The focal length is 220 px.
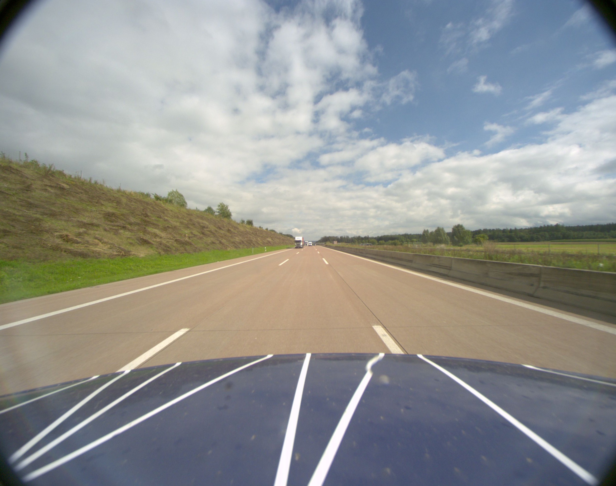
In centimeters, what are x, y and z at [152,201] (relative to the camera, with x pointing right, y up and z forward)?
(-2567, 721, 3542)

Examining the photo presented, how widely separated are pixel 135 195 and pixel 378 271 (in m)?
37.3

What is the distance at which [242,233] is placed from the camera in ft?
196

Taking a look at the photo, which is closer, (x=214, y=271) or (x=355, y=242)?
(x=214, y=271)

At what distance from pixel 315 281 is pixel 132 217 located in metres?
25.3

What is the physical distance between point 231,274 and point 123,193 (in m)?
29.4

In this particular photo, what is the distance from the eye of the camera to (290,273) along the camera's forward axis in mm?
12108

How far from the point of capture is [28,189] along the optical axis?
16984 millimetres

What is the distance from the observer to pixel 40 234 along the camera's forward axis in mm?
13250

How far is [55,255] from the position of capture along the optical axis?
41.2ft

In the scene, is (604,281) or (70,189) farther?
(70,189)

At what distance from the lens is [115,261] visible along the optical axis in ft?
49.8

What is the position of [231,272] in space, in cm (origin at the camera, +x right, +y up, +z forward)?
(-488, -166, 1356)

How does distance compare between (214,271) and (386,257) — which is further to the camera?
(386,257)

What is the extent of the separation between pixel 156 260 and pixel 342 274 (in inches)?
661

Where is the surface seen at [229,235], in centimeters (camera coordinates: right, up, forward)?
(-1773, 227, 4832)

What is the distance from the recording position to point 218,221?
5595cm

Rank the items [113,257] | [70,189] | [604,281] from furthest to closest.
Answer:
[70,189] → [113,257] → [604,281]

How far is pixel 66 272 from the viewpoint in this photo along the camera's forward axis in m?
11.8

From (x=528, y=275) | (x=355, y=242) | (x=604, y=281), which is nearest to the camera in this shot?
(x=604, y=281)

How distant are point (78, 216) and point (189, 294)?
18.5 meters

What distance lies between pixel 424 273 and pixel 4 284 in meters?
18.5

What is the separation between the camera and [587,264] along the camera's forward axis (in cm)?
534
